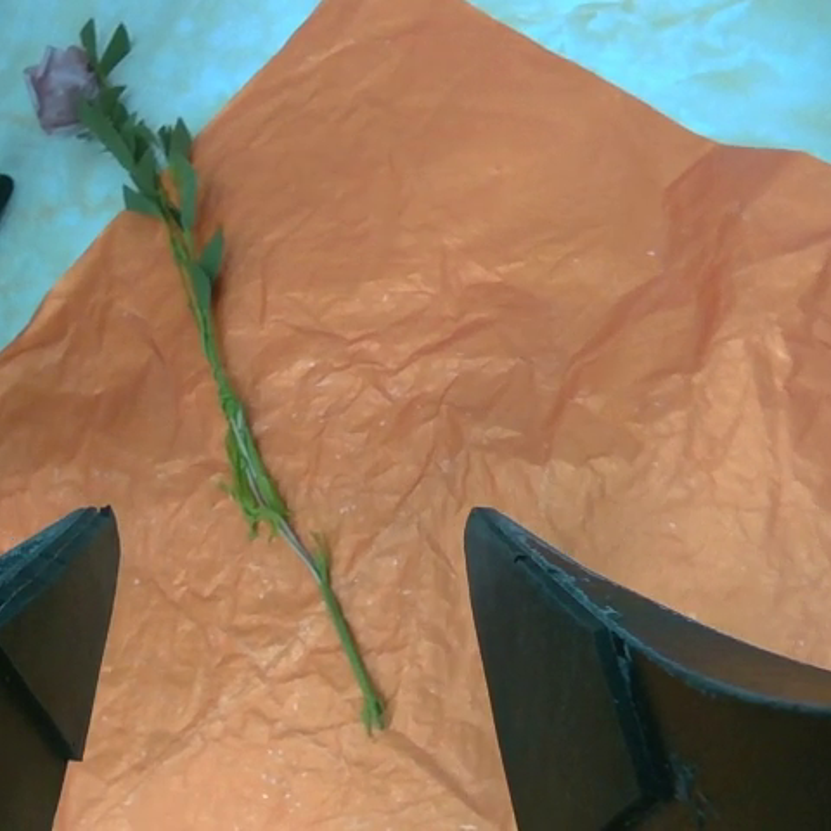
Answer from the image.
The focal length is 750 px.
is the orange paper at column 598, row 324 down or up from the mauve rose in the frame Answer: down
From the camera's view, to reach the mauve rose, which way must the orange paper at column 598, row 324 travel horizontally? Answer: left
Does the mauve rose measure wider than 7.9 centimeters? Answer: no
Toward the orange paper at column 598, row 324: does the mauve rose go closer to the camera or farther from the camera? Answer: closer
